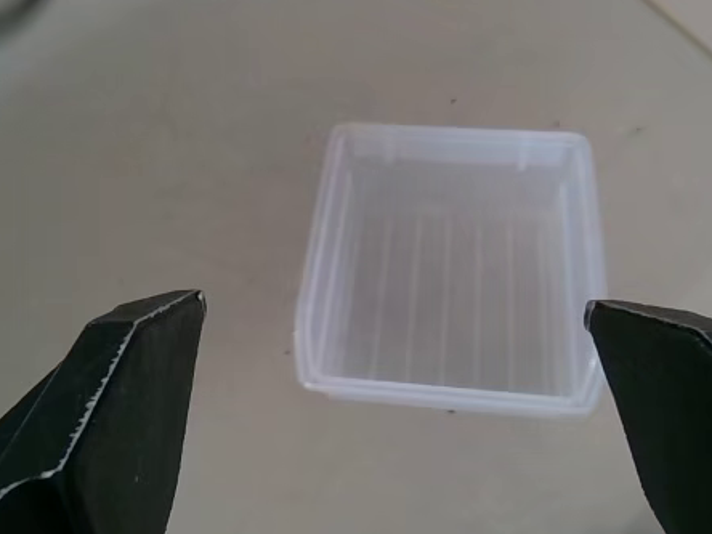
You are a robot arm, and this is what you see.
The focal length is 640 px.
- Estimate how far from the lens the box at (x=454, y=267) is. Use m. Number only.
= 0.268
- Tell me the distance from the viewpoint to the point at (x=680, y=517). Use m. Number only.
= 0.080
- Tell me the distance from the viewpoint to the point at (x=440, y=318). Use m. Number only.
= 0.257
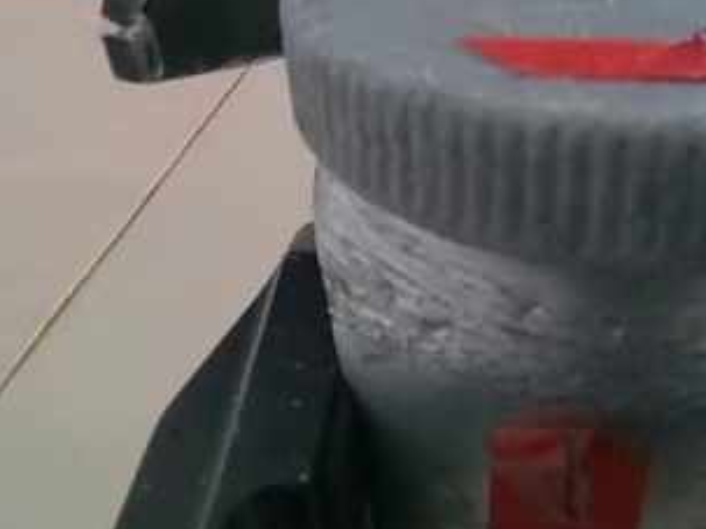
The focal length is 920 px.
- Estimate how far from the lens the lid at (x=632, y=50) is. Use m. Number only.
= 0.051
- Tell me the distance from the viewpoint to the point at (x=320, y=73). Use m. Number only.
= 0.054
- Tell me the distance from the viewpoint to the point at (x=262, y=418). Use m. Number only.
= 0.065
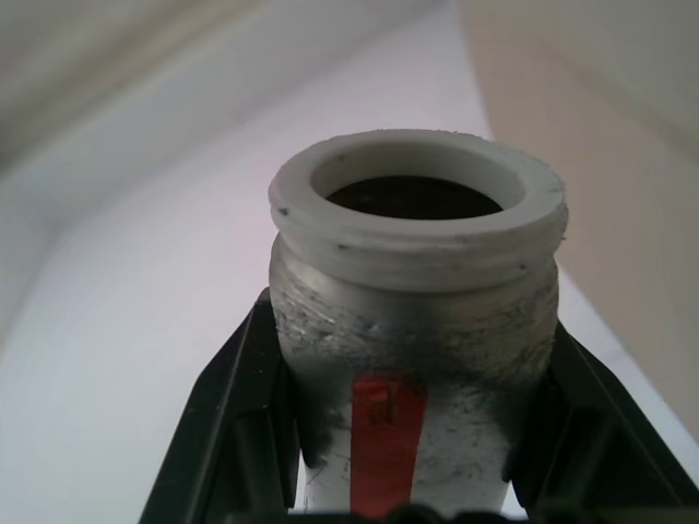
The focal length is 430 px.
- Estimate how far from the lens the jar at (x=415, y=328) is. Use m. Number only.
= 0.056
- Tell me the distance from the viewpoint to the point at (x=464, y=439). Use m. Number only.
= 0.065
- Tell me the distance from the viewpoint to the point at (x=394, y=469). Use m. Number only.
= 0.067
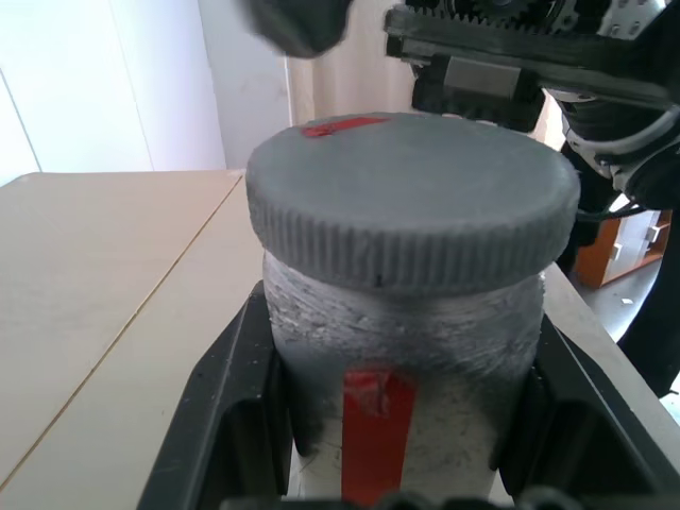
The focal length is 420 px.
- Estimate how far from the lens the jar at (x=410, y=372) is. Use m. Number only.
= 0.057
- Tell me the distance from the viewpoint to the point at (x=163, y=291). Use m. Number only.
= 0.399
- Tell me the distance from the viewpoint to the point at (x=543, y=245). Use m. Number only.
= 0.053
